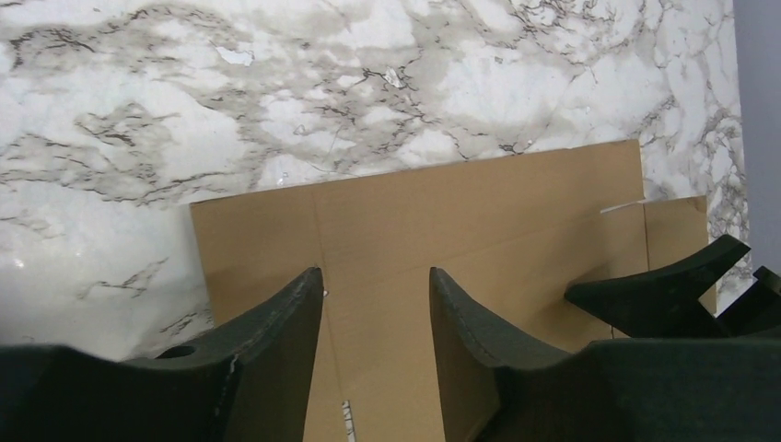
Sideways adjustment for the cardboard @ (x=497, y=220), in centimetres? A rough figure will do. 8 cm to the right
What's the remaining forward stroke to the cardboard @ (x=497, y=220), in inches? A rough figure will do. 4 in
